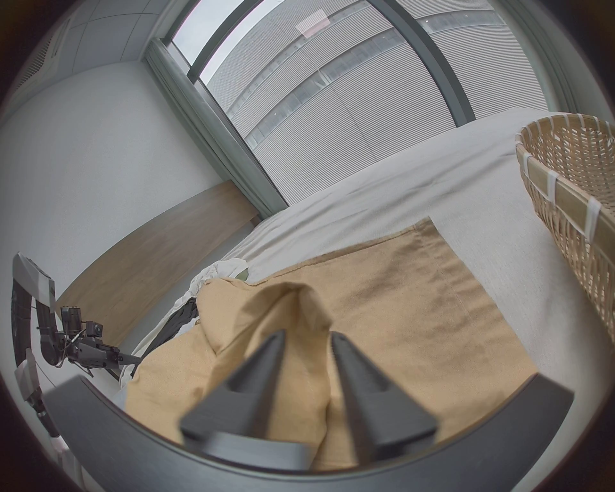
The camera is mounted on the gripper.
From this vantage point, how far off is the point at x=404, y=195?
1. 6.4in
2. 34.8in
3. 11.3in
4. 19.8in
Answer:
3
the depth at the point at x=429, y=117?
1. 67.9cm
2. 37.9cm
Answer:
1
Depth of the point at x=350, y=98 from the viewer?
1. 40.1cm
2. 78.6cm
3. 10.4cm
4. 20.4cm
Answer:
2
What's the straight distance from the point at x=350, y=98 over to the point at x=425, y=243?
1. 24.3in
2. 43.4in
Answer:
2
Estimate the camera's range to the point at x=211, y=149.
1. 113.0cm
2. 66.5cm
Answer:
1
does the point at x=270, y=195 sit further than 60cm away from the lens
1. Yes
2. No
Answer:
1
